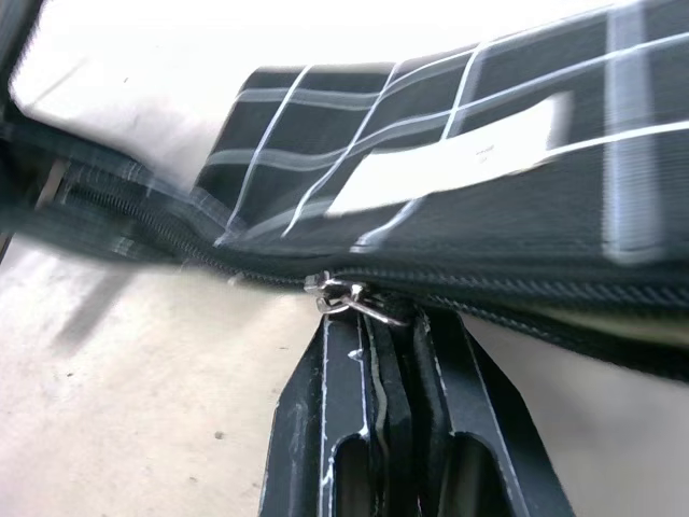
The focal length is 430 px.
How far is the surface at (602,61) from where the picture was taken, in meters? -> I'd say 0.094 meters.
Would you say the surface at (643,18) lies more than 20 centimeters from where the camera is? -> Nope.
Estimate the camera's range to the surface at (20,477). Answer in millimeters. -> The depth is 127 millimeters.
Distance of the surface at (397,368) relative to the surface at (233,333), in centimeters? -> My estimate is 7.7 centimeters.
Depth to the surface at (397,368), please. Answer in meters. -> The surface at (397,368) sits about 0.069 meters away.
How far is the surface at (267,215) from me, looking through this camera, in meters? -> 0.121 meters from the camera.
